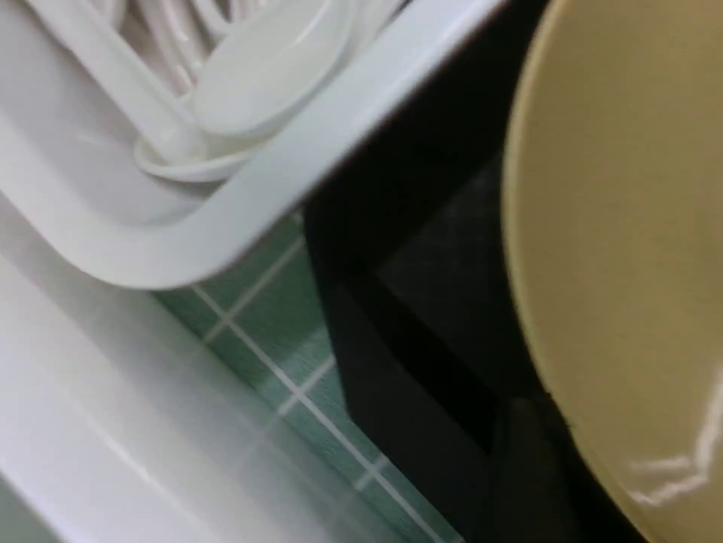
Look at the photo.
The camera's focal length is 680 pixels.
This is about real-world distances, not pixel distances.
range pixel (x=459, y=73) to pixel (x=367, y=245): 2.8 inches
range pixel (x=418, y=271) to pixel (x=290, y=328): 2.1 inches
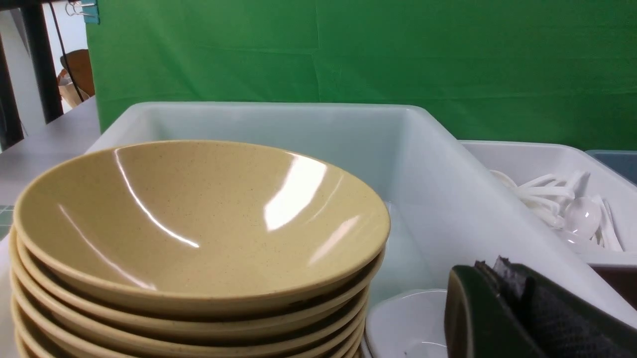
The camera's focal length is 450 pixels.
range pixel (x=35, y=51) to pixel (x=51, y=246): 45.1 inches
range pixel (x=208, y=284) to pixel (x=152, y=26): 18.2 inches
